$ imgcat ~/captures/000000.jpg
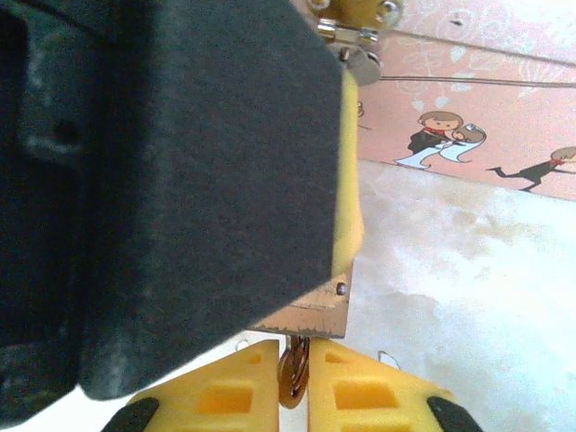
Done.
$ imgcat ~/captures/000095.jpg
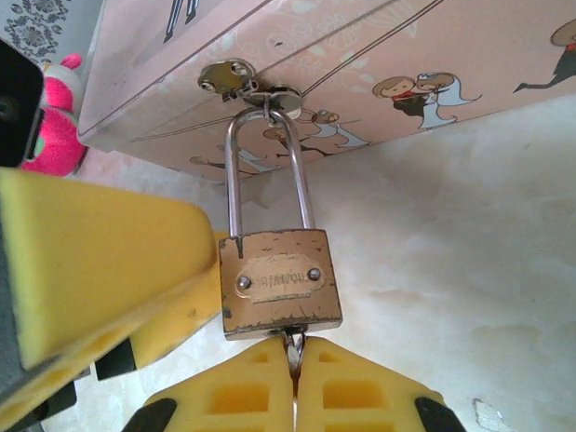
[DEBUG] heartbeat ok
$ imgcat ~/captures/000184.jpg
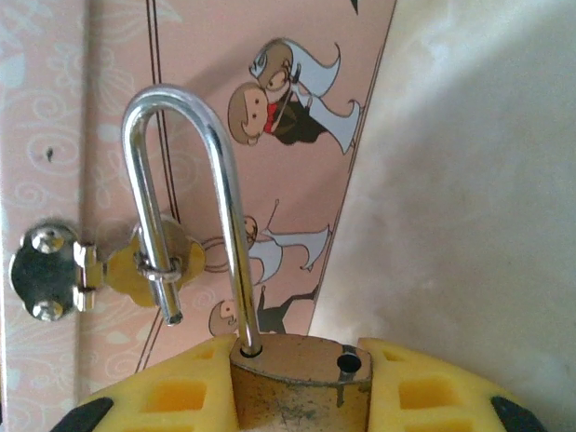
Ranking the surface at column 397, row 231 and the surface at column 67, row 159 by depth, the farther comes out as the surface at column 397, row 231.
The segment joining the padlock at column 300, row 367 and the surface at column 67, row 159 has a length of 64 mm.
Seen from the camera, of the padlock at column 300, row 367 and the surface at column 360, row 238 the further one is the surface at column 360, row 238.
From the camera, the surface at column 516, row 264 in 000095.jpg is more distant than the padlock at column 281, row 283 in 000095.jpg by 22 mm.
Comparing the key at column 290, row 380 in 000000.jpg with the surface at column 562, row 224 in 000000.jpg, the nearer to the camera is the key at column 290, row 380 in 000000.jpg.
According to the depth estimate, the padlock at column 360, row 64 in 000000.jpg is 99 mm from the camera.
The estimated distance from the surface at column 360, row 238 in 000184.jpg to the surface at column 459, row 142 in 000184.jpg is 39 mm.
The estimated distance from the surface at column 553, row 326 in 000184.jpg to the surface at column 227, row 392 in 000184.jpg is 61 mm.
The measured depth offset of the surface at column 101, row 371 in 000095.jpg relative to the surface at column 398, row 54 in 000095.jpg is 37 mm.
